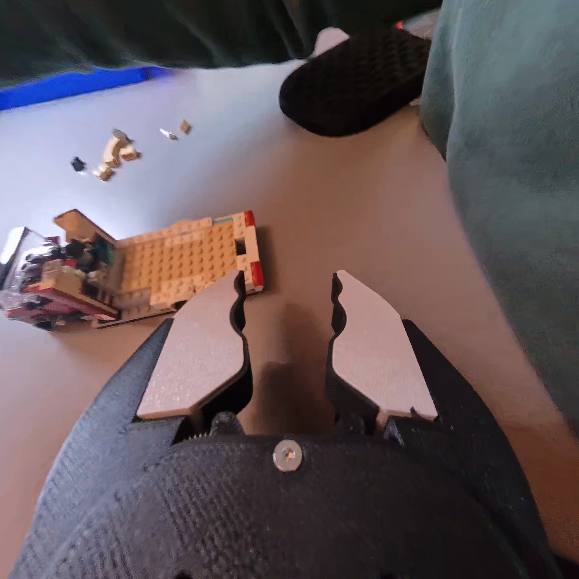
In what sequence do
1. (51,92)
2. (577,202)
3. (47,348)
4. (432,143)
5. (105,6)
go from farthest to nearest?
(51,92), (432,143), (47,348), (105,6), (577,202)

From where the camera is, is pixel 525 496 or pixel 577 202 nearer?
pixel 525 496

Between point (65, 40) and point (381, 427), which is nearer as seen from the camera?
point (381, 427)

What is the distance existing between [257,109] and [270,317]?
0.26m

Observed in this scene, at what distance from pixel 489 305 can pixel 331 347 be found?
138 mm

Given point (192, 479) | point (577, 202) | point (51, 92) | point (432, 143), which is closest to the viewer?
point (192, 479)

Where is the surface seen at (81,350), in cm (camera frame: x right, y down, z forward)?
(-15.7, 4.6, 18.4)

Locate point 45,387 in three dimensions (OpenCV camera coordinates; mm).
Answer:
(-176, 71, 175)

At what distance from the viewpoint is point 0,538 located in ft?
0.45

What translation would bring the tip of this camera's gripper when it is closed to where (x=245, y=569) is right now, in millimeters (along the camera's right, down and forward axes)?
(-6, 52, -107)

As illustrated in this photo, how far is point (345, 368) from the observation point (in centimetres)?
7.3

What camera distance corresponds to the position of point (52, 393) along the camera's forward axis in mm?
172

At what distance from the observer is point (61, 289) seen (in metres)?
0.14

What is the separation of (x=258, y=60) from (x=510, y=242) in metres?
0.26

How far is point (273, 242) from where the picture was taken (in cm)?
20.2

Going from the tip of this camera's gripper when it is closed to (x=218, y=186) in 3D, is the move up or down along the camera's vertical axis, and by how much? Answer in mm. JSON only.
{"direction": "up", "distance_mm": 93}

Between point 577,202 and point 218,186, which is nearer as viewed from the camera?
point 577,202

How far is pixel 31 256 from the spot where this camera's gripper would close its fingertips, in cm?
16.4

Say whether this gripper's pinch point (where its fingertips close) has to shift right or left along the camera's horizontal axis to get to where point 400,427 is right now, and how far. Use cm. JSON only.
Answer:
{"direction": "right", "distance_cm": 2.7}

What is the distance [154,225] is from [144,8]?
14.6 cm

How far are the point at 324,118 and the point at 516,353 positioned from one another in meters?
0.25

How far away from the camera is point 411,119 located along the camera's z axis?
241 mm

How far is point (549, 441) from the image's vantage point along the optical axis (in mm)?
123

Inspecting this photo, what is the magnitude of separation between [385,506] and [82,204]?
346 mm

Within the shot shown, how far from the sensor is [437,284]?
16.7 cm

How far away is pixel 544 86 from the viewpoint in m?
0.12

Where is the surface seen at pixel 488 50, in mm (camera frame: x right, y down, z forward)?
(116, -139, 142)
